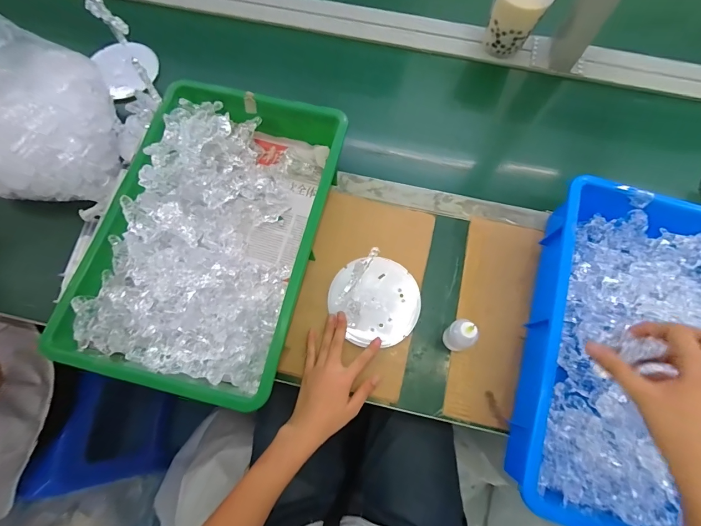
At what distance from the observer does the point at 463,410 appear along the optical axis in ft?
1.526

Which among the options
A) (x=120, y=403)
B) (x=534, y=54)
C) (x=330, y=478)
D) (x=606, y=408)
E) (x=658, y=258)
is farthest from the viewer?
(x=120, y=403)

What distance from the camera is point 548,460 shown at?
0.402 m

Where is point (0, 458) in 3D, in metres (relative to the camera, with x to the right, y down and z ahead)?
(-0.594, 0.331, 0.591)

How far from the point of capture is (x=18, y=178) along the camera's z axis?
503 mm

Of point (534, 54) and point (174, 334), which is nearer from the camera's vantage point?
point (174, 334)

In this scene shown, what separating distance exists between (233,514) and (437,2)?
1312mm

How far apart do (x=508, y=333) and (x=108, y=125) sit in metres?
0.675

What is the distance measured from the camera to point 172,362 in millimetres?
414

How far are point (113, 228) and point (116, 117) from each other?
0.221 m

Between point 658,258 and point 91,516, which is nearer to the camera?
point 658,258

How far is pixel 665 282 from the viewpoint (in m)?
0.444

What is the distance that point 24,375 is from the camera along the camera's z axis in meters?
0.647

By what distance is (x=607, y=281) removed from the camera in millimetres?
454

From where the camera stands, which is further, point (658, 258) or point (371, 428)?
point (371, 428)

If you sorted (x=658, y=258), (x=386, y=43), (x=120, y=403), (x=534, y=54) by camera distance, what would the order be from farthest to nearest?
(x=120, y=403) → (x=386, y=43) → (x=534, y=54) → (x=658, y=258)

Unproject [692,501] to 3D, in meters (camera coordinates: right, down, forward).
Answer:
(0.269, 0.188, 0.274)

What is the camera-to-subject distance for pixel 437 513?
1.653ft

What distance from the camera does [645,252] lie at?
1.568 feet

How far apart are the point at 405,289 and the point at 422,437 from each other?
244 millimetres

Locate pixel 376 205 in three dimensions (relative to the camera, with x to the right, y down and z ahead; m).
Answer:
(0.041, -0.089, 0.537)

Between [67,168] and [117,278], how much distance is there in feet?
0.593

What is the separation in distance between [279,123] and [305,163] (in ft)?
0.236
